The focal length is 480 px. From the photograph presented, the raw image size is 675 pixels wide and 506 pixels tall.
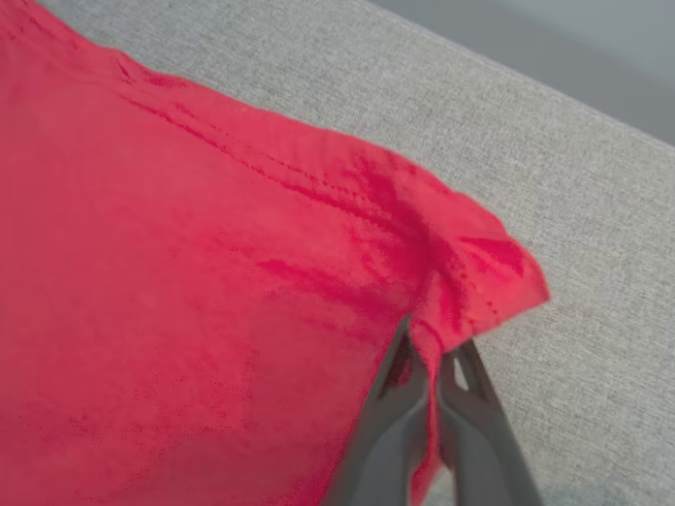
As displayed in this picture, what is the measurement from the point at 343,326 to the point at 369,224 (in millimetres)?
36

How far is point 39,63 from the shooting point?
7.48 inches

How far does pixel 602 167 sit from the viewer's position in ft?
0.602

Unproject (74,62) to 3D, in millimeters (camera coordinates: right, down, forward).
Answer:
(-94, -69, 191)

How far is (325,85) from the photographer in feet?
0.620

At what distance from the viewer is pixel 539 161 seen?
7.19 inches

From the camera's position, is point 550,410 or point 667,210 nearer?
point 550,410

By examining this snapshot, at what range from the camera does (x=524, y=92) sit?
0.638 ft

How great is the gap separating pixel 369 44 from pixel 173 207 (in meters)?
0.101

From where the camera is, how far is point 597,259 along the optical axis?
0.553ft

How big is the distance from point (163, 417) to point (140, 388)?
1.2 cm

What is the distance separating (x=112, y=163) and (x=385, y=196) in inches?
3.71

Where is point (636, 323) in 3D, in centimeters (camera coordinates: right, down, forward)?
(11.1, 2.6, 16.1)

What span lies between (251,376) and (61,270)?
0.070 metres

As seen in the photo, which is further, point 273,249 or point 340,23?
point 340,23

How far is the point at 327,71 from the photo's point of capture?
0.192 metres

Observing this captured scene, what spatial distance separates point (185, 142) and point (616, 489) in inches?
7.57

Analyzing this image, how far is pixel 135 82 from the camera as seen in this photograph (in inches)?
7.38

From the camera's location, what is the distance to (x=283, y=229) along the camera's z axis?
0.167m

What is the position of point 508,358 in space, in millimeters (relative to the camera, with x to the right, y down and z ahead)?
(59, 37, 157)

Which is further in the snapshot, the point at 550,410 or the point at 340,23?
the point at 340,23
